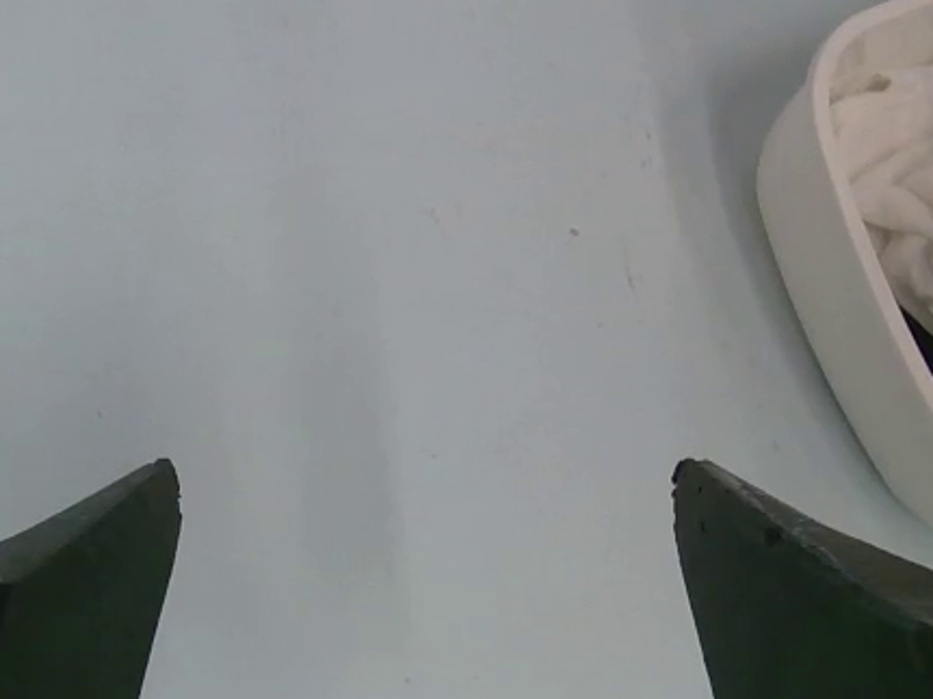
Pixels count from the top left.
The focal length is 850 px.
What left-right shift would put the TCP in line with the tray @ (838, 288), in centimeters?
18.4 cm to the right.

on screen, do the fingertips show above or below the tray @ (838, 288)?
Below.

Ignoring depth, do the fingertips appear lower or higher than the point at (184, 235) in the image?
Lower.

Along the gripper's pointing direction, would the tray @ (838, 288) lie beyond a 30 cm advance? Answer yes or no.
No.

